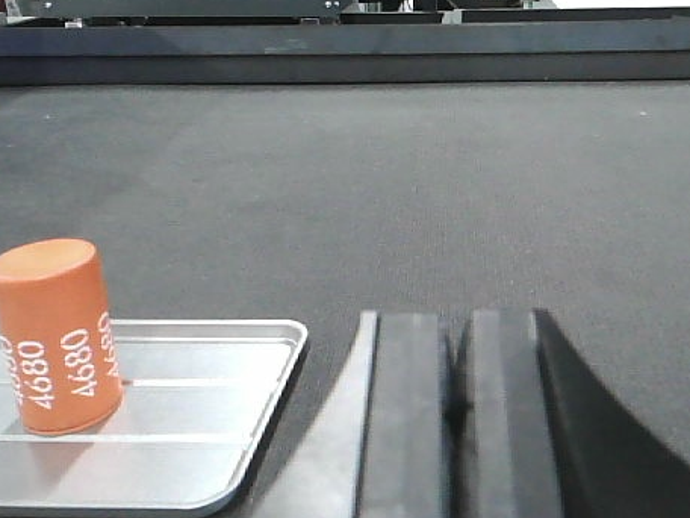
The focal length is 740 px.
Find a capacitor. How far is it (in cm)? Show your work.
Location: (53, 333)
Edges: (36, 243), (83, 431)
Size in pixels = √((83 − 36)² + (431 − 243)²) = 194 px
Actual size ≈ 9.2 cm
Distance = focal length × actual size / size in pixels = 740 × 9.2 / 194 = 35.1 cm
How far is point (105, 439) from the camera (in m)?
0.345
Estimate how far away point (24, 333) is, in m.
0.333
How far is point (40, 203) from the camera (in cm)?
62.9
